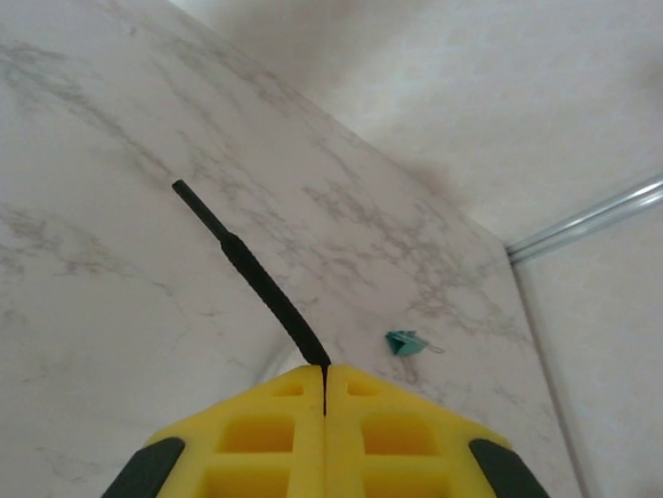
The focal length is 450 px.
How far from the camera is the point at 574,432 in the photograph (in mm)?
772

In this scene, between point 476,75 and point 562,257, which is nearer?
point 476,75

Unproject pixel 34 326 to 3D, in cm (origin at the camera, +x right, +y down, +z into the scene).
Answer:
(-17.8, 4.6, 26.0)

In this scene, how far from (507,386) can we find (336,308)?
0.357 metres

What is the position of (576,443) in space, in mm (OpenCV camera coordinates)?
(419, 332, 764)

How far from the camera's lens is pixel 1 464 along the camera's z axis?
0.728 ft

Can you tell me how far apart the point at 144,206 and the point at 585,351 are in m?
0.788

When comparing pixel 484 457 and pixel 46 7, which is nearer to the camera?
pixel 484 457

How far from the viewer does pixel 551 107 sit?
0.649 meters

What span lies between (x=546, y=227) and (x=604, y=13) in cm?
45.7

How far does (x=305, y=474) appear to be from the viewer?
0.188ft

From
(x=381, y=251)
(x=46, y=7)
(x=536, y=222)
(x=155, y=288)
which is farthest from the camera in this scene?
(x=536, y=222)

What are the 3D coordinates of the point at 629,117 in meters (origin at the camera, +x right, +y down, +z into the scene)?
(0.443, -0.196, 0.671)

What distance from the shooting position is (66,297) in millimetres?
280

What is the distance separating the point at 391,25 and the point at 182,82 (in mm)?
259

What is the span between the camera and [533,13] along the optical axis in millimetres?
527

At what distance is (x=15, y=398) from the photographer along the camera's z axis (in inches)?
9.37

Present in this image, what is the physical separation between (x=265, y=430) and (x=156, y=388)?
25.6 cm

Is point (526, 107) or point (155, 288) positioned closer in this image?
point (155, 288)

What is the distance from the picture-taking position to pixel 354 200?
1.923 ft

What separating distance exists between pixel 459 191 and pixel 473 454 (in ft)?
2.547

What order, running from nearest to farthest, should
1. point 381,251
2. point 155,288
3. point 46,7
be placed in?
point 155,288
point 46,7
point 381,251

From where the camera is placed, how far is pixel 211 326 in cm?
34.8
